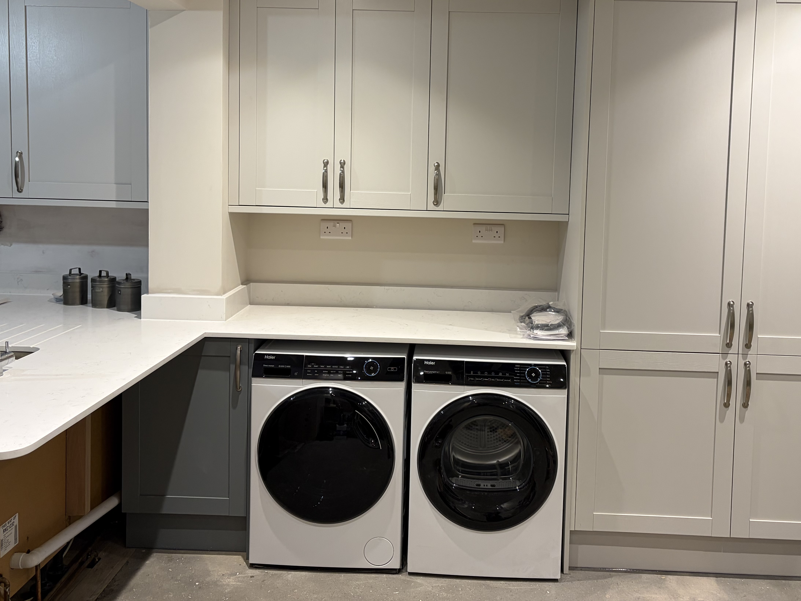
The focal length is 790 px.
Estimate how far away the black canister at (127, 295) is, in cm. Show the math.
Endpoints: (128, 272), (128, 312)
Physical size ≈ 17.4 cm
Apparent size = 312 − 272 = 40 px
Distance from the camera = focal length × physical size ÷ apparent size = 790 × 17.4 ÷ 40 = 343.6 cm
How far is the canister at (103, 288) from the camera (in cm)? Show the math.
Endpoints: (103, 269), (103, 308)
Physical size ≈ 17.2 cm
Apparent size = 308 − 269 = 39 px
Distance from the camera = focal length × physical size ÷ apparent size = 790 × 17.2 ÷ 39 = 348.4 cm
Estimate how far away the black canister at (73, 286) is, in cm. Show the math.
Endpoints: (75, 267), (75, 305)
Physical size ≈ 17.4 cm
Apparent size = 305 − 267 = 38 px
Distance from the camera = focal length × physical size ÷ apparent size = 790 × 17.4 ÷ 38 = 361.7 cm
